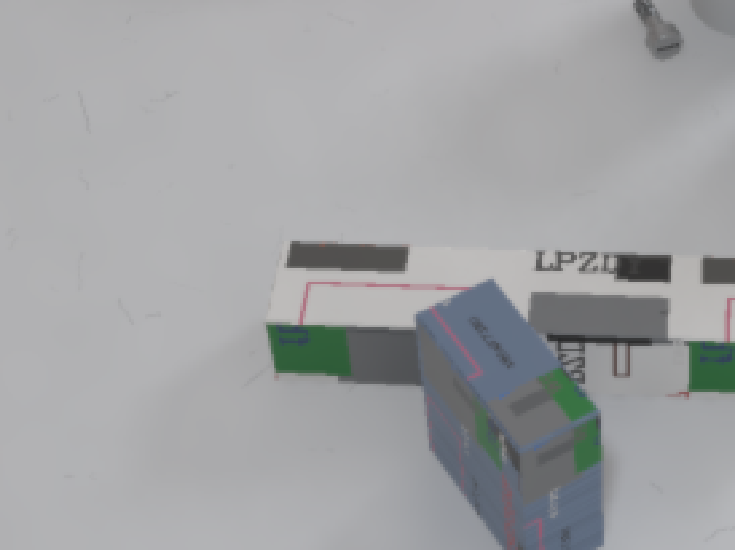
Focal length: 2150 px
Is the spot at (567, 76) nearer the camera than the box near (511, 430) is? No
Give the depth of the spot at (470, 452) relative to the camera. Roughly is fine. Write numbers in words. Thirty inches
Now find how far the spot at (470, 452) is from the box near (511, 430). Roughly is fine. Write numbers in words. Two inches
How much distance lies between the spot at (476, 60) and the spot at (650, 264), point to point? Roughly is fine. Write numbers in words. Seven inches
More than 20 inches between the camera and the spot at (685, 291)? Yes
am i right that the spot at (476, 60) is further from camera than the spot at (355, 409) Yes
